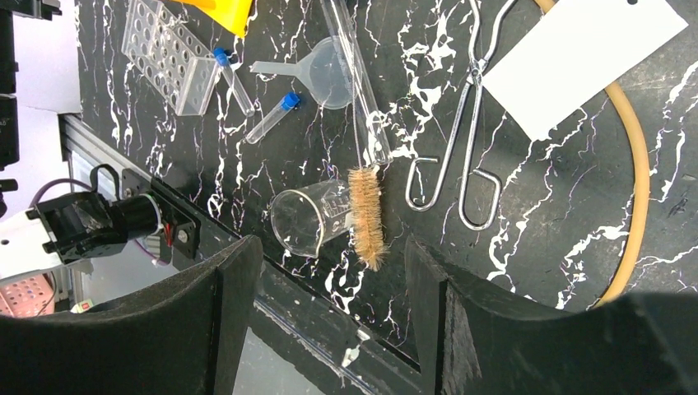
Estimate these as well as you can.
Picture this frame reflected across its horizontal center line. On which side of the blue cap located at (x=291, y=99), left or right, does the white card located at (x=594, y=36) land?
Right
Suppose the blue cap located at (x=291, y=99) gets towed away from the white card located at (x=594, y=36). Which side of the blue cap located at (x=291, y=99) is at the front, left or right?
Left
